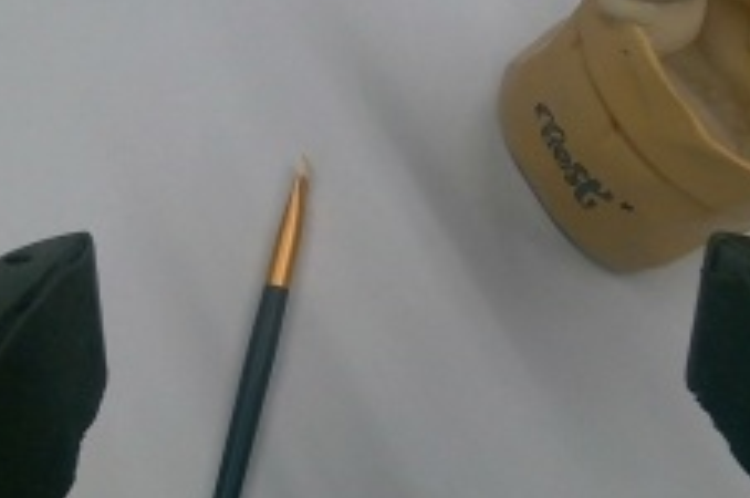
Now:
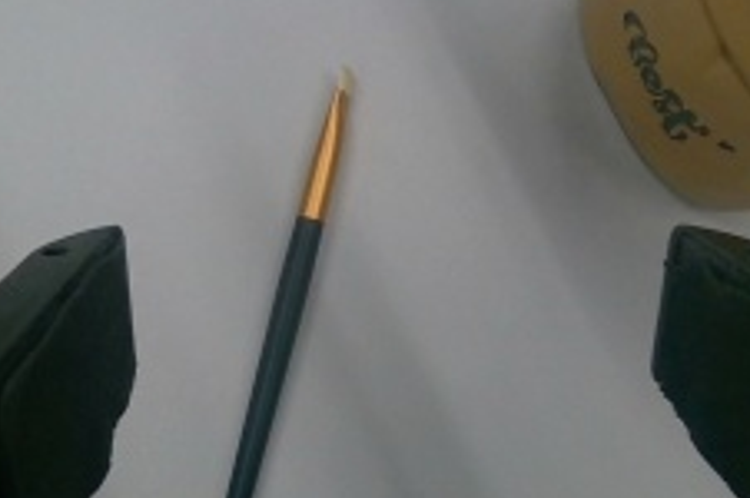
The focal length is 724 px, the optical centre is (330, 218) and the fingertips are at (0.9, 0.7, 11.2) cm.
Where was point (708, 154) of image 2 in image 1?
[614, 217]
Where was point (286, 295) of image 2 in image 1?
[257, 351]
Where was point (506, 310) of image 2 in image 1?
[455, 367]
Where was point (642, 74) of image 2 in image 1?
[554, 153]
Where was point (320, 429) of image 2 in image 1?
[289, 485]
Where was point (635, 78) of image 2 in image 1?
[549, 157]
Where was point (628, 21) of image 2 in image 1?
[539, 111]
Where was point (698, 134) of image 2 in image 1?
[604, 200]
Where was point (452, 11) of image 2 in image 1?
[393, 116]
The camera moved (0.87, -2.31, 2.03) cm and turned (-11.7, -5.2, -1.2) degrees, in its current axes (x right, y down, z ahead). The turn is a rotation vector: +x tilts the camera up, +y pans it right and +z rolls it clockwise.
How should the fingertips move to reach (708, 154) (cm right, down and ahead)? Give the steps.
In image 1: (614, 217)
Lens distortion: small
With the camera's turn undone = (614, 217) rotated by (11.7, 5.2, 1.2) degrees = (702, 71)
Parallax in y = 71 - 154 = -83 px
Pixels from centre = 71 - 218 = -147 px
Depth = (focal length * move down - pixels from centre * move ahead) / parallax = (724 * (-2.31) - (-147) * 2.03) / (-83) = (-1672.44 - (-298.41)) / (-83) = -1374.03 / (-83) = 16.6 cm
Right of the camera = (x - centre x) * depth / focal length = (708 - 330) * 16.6 / 724 = 8.7 cm
Down from the camera = (y - centre y) * depth / focal length = (154 - 218) * 16.6 / 724 = -1.5 cm
Offset = (right, down, depth) - fingertips = (8.7, -1.5, 16.6) - (0.9, 0.7, 11.2) = (7.8, -2.2, 5.4) cm
Between the fingers? no
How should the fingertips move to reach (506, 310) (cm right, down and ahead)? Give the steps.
In image 1: (455, 367)
Lens distortion: small
With the camera's turn undone = (455, 367) rotated by (11.7, 5.2, 1.2) degrees = (519, 222)
Parallax in y = 222 - 310 = -88 px
Pixels from centre = 222 - 218 = 4 px
Depth = (focal length * move down - pixels from centre * move ahead) / parallax = (724 * (-2.31) - 4 * 2.03) / (-88) = (-1672.44 - 8.12) / (-88) = -1680.56 / (-88) = 19.1 cm
Right of the camera = (x - centre x) * depth / focal length = (506 - 330) * 19.1 / 724 = 4.6 cm
Down from the camera = (y - centre y) * depth / focal length = (310 - 218) * 19.1 / 724 = 2.4 cm
Offset = (right, down, depth) - fingertips = (4.6, 2.4, 19.1) - (0.9, 0.7, 11.2) = (3.7, 1.7, 7.9) cm
Between the fingers? no
